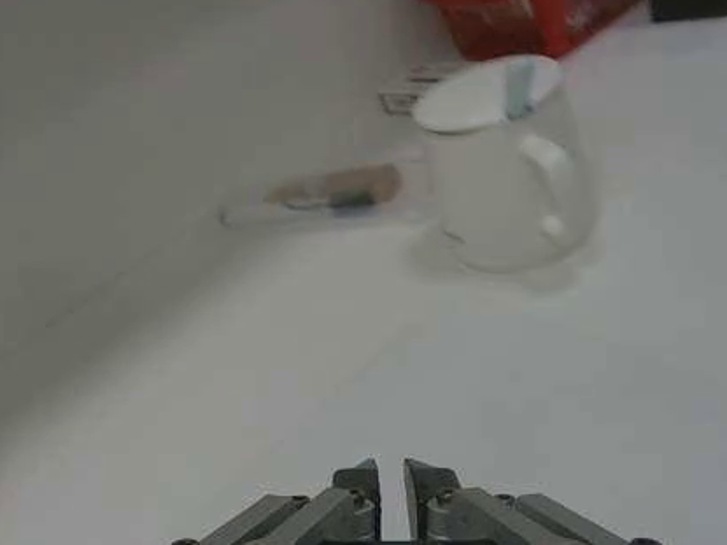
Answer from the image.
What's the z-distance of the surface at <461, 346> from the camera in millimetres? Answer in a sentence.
The camera sees the surface at <461, 346> at a depth of 359 millimetres.
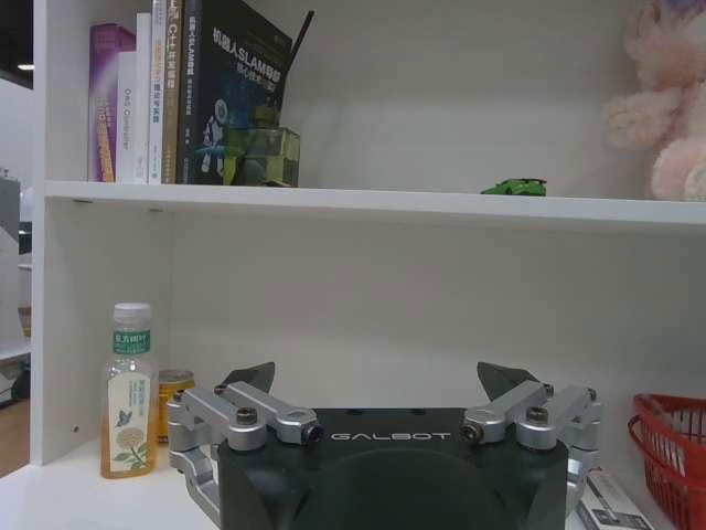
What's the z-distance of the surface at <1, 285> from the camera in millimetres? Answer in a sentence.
The camera sees the surface at <1, 285> at a depth of 2346 millimetres.
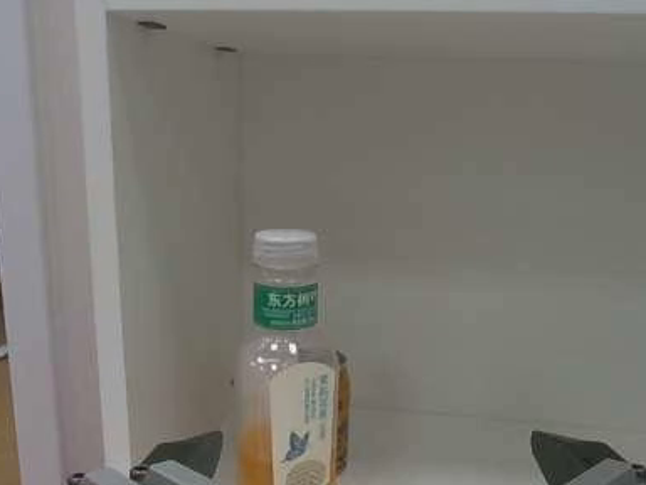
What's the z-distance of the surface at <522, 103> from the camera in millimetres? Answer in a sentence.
The camera sees the surface at <522, 103> at a depth of 564 millimetres.
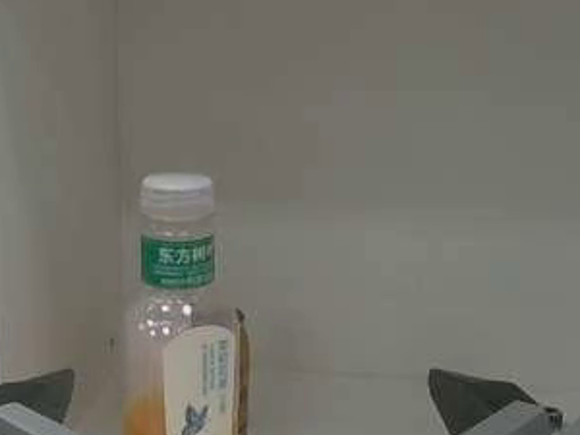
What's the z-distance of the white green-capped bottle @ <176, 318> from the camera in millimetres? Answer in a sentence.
The camera sees the white green-capped bottle @ <176, 318> at a depth of 405 millimetres.
